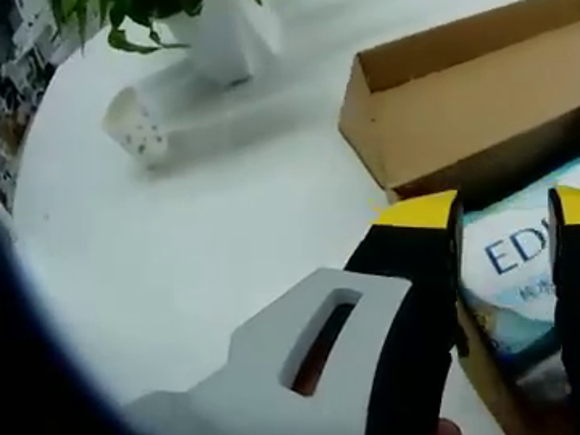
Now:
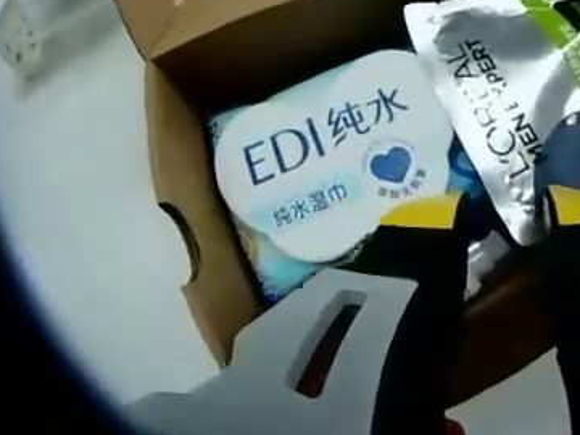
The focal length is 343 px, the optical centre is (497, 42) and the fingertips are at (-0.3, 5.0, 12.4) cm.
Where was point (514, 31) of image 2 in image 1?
out of view
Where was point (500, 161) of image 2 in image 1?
out of view
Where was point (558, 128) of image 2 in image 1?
out of view
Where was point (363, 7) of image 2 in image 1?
[568, 127]
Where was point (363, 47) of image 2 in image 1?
[562, 155]
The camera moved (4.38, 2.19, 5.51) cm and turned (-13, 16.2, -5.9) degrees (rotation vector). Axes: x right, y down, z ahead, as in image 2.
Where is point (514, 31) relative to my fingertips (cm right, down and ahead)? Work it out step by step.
In image 1: out of view, so can't triangulate
Depth by eye ≈ 16.7 cm
Right of the camera = (x - centre x) · depth / focal length = (514 - 497) · 16.7 / 343 = 0.8 cm
Down from the camera = (y - centre y) · depth / focal length = (31 - 42) · 16.7 / 343 = -0.5 cm
From the fingertips = (right, down, depth) - fingertips = (0.8, -0.5, 16.7) - (-0.3, 5.0, 12.4) = (1.1, -5.5, 4.3) cm
Would closing now pinch that exact spot? no
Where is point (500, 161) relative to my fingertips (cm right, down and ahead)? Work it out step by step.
In image 1: out of view, so can't triangulate
Depth by eye ≈ 12.8 cm
Right of the camera ≈ 0.1 cm
Down from the camera ≈ 4.6 cm
From the fingertips = (right, down, depth) - fingertips = (0.1, 4.6, 12.8) - (-0.3, 5.0, 12.4) = (0.4, -0.4, 0.4) cm
Would closing now pinch that exact spot? yes
